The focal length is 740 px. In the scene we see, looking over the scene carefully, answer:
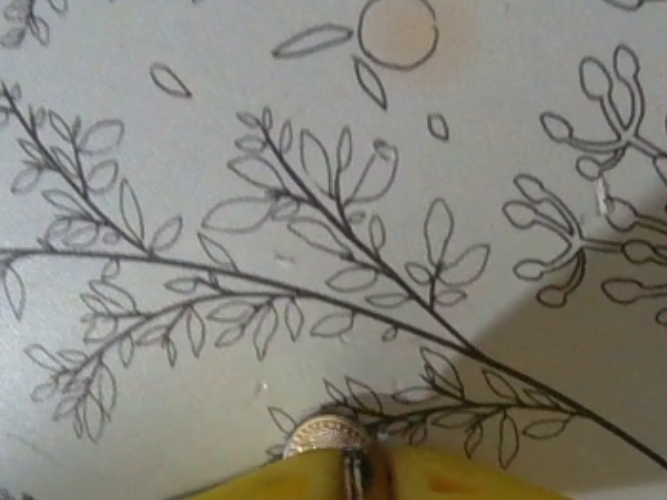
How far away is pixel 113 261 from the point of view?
96mm

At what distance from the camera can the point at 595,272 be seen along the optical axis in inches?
3.36

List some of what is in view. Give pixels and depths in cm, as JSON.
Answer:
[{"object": "small metal key", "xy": [329, 436], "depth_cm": 9.7}]

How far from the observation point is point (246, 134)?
0.290 feet

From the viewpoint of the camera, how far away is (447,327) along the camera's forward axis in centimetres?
9.1

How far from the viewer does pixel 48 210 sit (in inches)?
3.78

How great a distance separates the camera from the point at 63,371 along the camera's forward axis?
0.10 metres

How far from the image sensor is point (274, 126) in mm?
87

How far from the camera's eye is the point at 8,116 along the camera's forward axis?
0.306 ft

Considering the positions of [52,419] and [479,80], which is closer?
[479,80]

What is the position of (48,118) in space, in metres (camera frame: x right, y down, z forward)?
(-0.035, -0.016, 0.092)

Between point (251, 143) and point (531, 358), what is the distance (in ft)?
0.14

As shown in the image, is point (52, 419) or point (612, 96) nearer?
point (612, 96)

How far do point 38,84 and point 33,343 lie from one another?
3.5cm

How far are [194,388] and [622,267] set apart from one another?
0.183ft

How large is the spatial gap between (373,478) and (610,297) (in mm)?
37

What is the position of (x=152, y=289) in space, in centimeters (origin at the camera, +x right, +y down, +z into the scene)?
(-2.3, 0.5, 9.6)

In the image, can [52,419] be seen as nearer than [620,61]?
No
